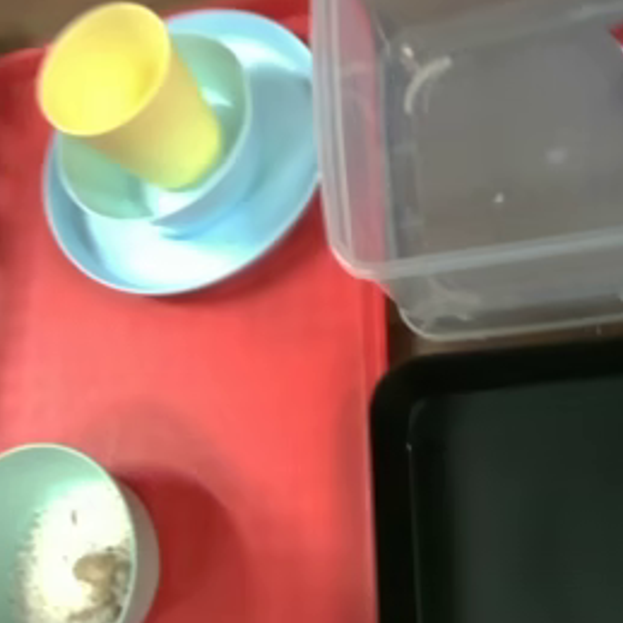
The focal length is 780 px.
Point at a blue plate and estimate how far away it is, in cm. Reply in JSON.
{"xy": [128, 256], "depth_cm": 46.0}
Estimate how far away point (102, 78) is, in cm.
40.0
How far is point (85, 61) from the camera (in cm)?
40.3
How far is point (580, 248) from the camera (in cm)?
29.5
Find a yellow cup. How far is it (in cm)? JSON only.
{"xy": [119, 95], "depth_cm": 39.8}
